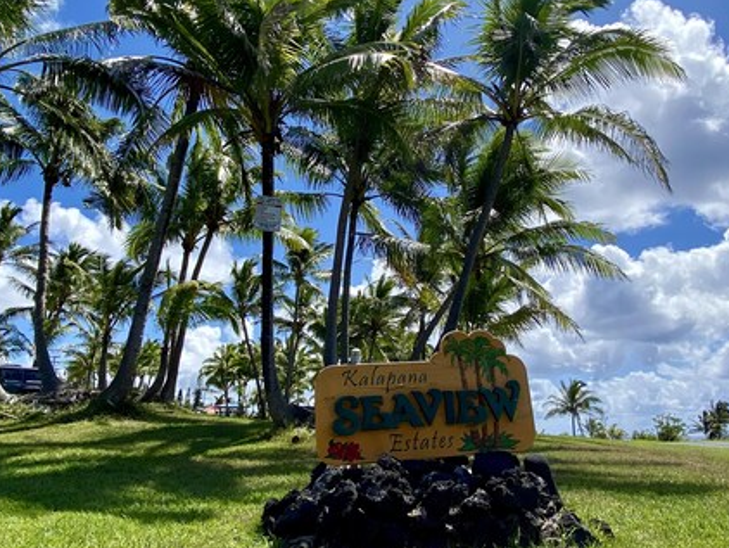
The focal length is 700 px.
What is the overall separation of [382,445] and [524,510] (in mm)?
1678

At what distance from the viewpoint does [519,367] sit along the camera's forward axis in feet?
22.2

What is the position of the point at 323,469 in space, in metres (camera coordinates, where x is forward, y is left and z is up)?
(6.32, 0.36, -1.74)

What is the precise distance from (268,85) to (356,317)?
17935 mm

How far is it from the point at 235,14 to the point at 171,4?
1.22 metres

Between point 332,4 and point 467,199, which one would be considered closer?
point 332,4

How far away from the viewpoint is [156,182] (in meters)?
20.4

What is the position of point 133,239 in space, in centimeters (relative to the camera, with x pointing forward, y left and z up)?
(2283, 736, 111)

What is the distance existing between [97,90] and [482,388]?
1177 cm

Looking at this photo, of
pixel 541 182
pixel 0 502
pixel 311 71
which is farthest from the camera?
pixel 541 182

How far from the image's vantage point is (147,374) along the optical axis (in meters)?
54.6

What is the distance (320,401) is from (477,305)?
16405 millimetres

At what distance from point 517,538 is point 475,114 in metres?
10.8

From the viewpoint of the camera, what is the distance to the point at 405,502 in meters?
4.83

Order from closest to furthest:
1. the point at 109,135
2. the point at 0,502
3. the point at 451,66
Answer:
the point at 0,502, the point at 451,66, the point at 109,135

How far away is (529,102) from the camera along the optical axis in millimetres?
13543

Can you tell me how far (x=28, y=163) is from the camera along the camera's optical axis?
21611 mm

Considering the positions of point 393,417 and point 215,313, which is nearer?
point 393,417

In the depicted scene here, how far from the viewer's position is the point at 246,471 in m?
8.97

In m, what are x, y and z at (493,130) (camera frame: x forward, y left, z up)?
(15.31, -2.84, 3.15)

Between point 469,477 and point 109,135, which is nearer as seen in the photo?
point 469,477

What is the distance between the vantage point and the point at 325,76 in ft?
39.4

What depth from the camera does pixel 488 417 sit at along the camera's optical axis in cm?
649
